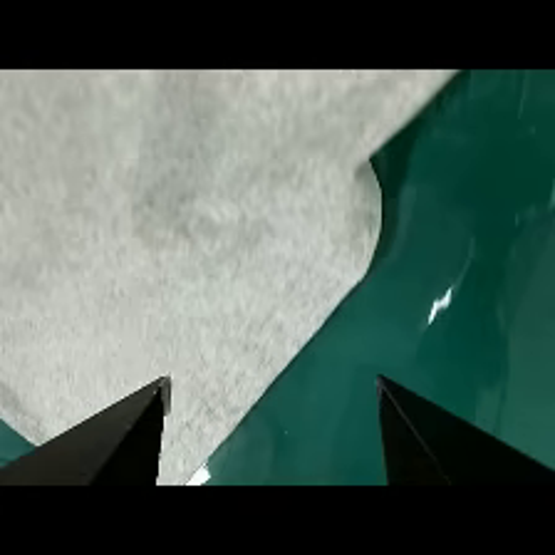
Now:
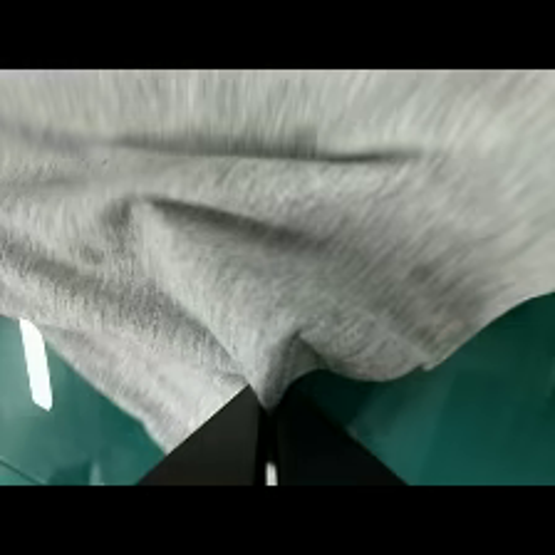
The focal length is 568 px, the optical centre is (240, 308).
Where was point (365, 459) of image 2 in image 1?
on the gripper
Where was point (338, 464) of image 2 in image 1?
on the gripper
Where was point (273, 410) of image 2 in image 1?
on the gripper
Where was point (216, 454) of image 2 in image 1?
on the gripper
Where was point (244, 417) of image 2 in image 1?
on the gripper
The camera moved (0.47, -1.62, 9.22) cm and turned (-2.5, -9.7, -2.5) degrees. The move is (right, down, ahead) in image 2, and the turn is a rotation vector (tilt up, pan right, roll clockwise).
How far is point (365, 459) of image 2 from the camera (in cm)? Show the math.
Match in image 1: it moves with the camera, so can't triangulate
Depth ≈ 11.2 cm
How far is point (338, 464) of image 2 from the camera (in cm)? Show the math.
Match in image 1: it moves with the camera, so can't triangulate
Depth ≈ 11.0 cm
